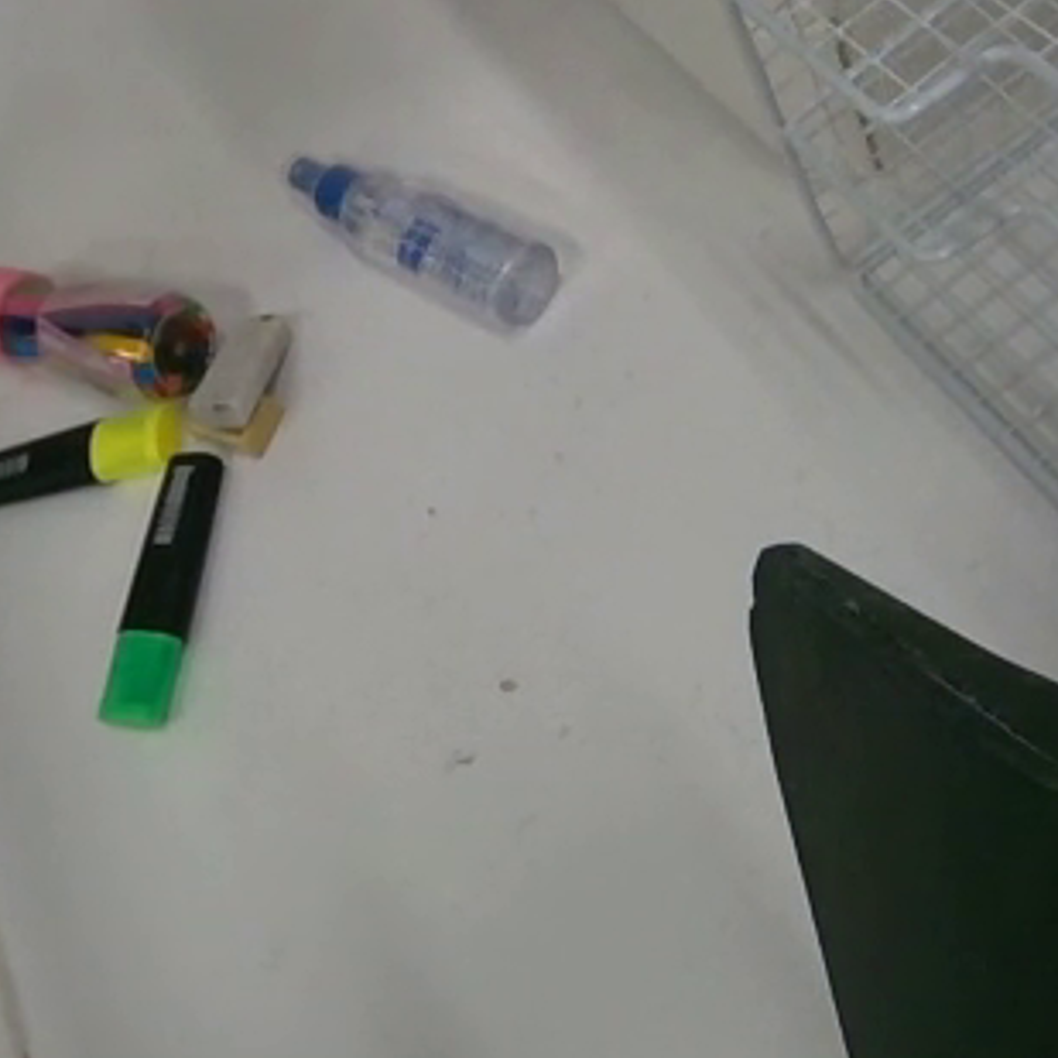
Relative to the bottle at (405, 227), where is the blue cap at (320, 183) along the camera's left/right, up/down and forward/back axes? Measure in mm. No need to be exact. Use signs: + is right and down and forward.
-33, -20, +19
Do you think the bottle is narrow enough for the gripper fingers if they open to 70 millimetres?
Yes.
